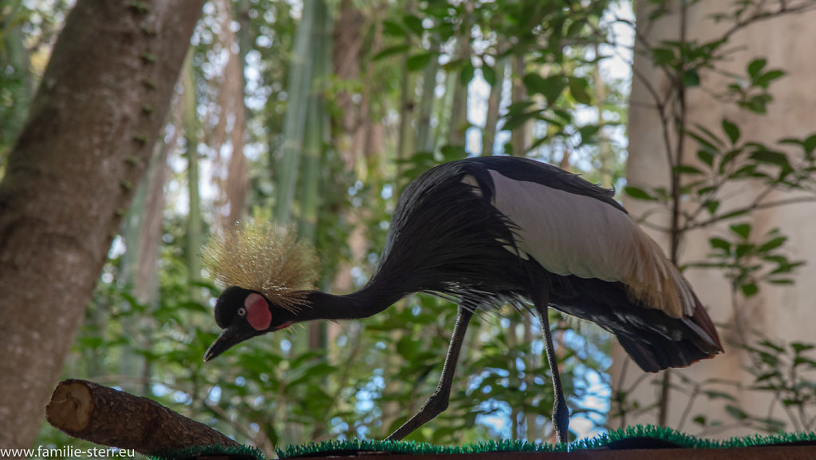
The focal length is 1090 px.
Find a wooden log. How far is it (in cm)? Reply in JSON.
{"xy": [124, 420], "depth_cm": 172.1}
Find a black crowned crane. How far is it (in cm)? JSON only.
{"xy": [486, 271], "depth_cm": 191.4}
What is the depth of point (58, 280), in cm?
262.4
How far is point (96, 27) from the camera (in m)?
2.82
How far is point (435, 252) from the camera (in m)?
1.91
